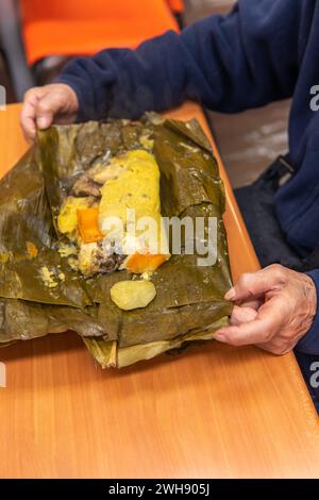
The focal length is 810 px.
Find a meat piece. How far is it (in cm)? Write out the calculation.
Location: (97, 260)
Edges: (79, 256), (121, 262)
Size in pixels = sqrt((121 - 79)^2 + (262 - 256)^2) = 42 px
True size: about 5.0 cm
Distance from the camera = focal length * true size / size in pixels = 810 * 5.0 / 42 = 96.4 cm
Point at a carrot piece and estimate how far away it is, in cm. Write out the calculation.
Location: (144, 262)
Edges: (126, 265), (166, 259)
Size in pixels = sqrt((166 - 126)^2 + (265 - 259)^2) = 40 px
True size: about 4.7 cm
Distance from the camera = focal length * true size / size in pixels = 810 * 4.7 / 40 = 95.2 cm
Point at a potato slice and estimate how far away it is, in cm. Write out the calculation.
Location: (133, 294)
Edges: (111, 297), (155, 292)
Size in pixels = sqrt((155 - 111)^2 + (297 - 292)^2) = 44 px
True size: about 5.0 cm
Distance from the camera = focal length * true size / size in pixels = 810 * 5.0 / 44 = 92.0 cm
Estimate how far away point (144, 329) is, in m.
0.88
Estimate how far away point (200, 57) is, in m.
1.17
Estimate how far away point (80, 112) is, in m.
1.14
